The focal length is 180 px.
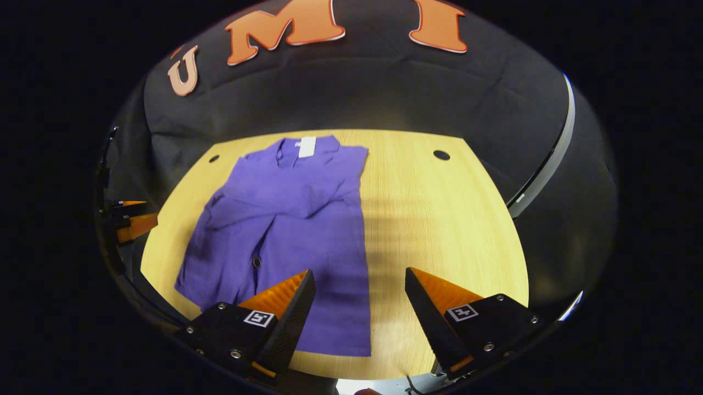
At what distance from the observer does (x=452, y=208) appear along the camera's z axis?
331mm

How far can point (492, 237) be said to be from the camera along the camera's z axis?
27.3cm

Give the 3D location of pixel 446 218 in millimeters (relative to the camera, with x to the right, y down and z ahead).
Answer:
(187, 34, 316)

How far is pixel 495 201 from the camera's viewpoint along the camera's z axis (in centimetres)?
33.6

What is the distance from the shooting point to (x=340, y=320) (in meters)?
0.198

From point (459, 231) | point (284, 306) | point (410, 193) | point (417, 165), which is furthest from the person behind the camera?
point (417, 165)

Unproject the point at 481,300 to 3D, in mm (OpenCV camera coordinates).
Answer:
(76, 65, 66)

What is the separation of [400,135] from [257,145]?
20.19 inches

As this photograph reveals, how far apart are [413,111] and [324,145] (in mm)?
310

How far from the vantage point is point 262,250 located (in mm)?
264

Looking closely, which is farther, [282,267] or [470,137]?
[470,137]

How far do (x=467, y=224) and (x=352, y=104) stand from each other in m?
0.483

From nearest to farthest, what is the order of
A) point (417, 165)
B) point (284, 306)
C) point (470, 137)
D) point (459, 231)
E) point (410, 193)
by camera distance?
point (284, 306) → point (459, 231) → point (410, 193) → point (417, 165) → point (470, 137)

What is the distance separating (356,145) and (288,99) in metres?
0.281

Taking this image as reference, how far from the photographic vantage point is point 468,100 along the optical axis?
364 mm

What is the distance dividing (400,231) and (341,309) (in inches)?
7.00

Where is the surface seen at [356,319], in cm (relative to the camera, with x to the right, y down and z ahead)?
(0.6, 18.8, 20.1)

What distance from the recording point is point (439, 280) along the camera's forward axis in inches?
4.43

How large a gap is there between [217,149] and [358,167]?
2.184ft

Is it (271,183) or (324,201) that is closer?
(324,201)

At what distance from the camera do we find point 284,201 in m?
0.323

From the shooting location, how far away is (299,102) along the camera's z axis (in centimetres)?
45.5

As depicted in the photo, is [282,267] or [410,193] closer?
[282,267]
